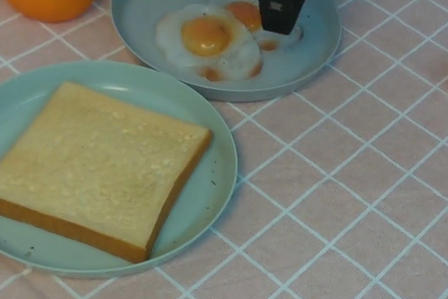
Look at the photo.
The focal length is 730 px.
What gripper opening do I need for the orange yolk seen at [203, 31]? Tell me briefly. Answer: Approximately 3.9 cm.
